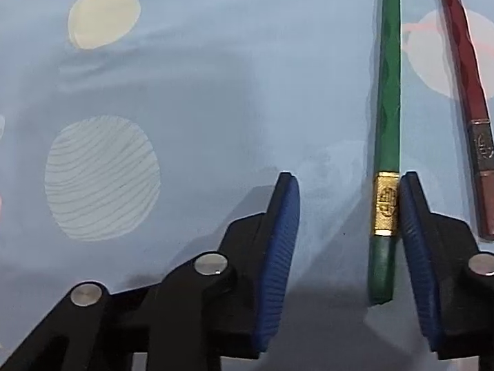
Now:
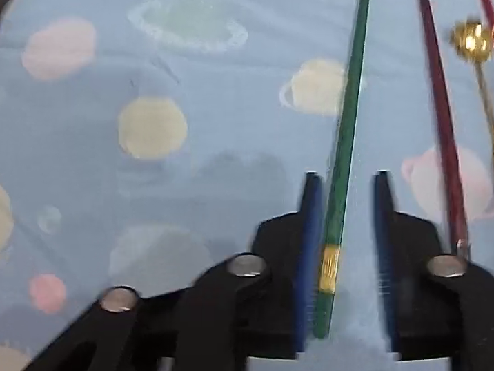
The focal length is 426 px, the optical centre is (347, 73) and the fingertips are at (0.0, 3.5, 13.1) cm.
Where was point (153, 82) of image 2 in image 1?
out of view
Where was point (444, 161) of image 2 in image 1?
[450, 25]
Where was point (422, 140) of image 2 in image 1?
[421, 4]
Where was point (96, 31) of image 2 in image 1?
out of view
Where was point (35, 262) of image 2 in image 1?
out of view
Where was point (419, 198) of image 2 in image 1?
[419, 69]
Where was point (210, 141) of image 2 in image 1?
[163, 20]
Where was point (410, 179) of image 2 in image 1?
[407, 47]
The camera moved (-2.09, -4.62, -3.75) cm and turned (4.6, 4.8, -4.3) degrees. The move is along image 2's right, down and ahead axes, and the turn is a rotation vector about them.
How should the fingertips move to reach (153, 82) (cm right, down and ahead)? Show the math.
In image 1: out of view, so can't triangulate
Estimated depth: about 20.2 cm
Right of the camera: about -9.9 cm
Down from the camera: about 0.5 cm
Offset = (right, down, depth) - fingertips = (-9.9, 0.5, 20.2) - (0.0, 3.5, 13.1) = (-9.9, -3.0, 7.1) cm
Would the fingertips close on that exact spot? no
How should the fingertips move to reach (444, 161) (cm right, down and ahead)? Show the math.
In image 1: (450, 25)
Lens distortion: small
Without the rotation = (450, 25) rotated by (-4.6, -4.8, 4.3) degrees = (414, 66)
Parallax in y = 66 - 161 = -95 px
Pixels from centre = 66 - 73 = -7 px
Depth = (focal length * move down - pixels from centre * move ahead) / parallax = (426 * (-4.62) - (-7) * (-3.75)) / (-95) = (-1968.12 - 26.25) / (-95) = -1994.37 / (-95) = 21.0 cm
Right of the camera: about 5.0 cm
Down from the camera: about 4.5 cm
Offset = (right, down, depth) - fingertips = (5.0, 4.5, 21.0) - (0.0, 3.5, 13.1) = (5.0, 1.0, 7.9) cm
Would the fingertips close on that exact spot? no
